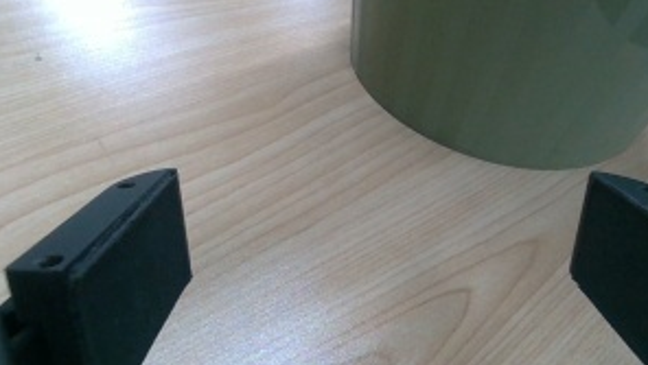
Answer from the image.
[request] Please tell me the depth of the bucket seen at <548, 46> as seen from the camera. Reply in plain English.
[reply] In this image, the depth of the bucket seen at <548, 46> is roughly 6.5 inches.
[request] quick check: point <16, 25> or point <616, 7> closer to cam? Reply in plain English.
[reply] In this photo, of point <16, 25> and point <616, 7>, the one closer to the camera is point <616, 7>.
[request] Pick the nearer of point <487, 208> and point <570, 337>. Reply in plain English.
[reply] Of point <487, 208> and point <570, 337>, the lower depth value goes to point <570, 337>.
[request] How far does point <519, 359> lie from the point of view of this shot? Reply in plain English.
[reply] Relative to the camera, point <519, 359> sits at a depth of 5.8 inches.
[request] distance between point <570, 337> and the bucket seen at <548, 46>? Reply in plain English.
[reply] The distance of point <570, 337> from the bucket seen at <548, 46> is about 4.0 inches.
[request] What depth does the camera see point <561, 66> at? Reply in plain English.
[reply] The estimated depth of point <561, 66> from the camera is 6.7 inches.
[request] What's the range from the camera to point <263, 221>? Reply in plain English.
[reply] Judging by eye, point <263, 221> is 7.0 inches from the camera.
